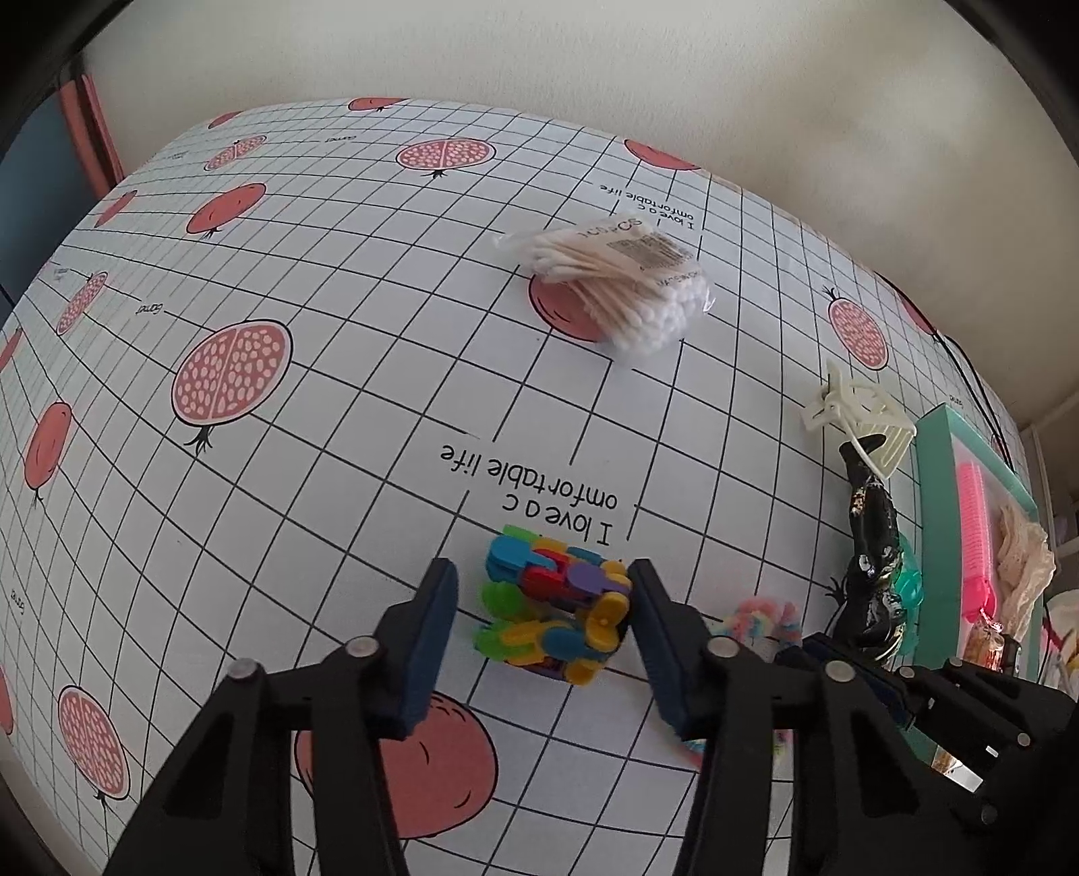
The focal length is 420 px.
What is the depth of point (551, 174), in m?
0.234
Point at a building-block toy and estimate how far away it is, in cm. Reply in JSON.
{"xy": [556, 600], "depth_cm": 10.5}
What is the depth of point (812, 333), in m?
0.204
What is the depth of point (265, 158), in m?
0.238
